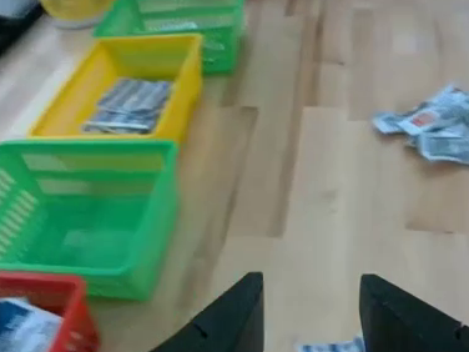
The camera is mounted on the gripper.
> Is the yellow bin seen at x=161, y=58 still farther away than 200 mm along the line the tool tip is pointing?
Yes
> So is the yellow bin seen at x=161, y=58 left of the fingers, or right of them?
Left
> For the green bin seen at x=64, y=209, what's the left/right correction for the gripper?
190 mm left
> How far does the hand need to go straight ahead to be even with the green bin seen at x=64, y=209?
224 mm
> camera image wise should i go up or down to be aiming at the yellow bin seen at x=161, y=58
Up
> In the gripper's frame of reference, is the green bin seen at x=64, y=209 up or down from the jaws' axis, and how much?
52 mm down
